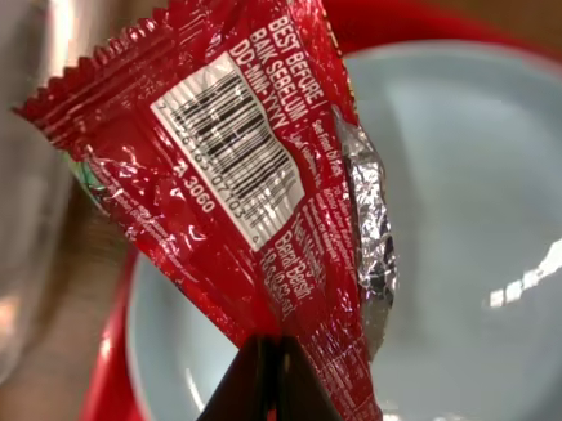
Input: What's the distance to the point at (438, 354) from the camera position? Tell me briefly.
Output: Approximately 16.0 cm.
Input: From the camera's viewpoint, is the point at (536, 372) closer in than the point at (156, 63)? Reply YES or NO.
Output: NO
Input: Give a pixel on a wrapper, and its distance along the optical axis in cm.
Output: (248, 182), 8.7 cm
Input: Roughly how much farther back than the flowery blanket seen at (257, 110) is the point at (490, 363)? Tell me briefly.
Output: No flowery blanket in view, so I can't say.
